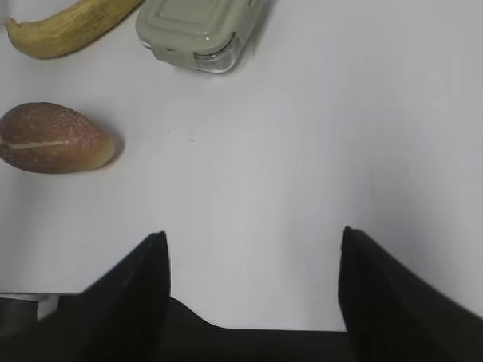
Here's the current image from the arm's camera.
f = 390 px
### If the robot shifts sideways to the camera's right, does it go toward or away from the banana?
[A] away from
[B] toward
A

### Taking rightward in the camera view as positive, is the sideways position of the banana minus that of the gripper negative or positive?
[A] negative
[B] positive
A

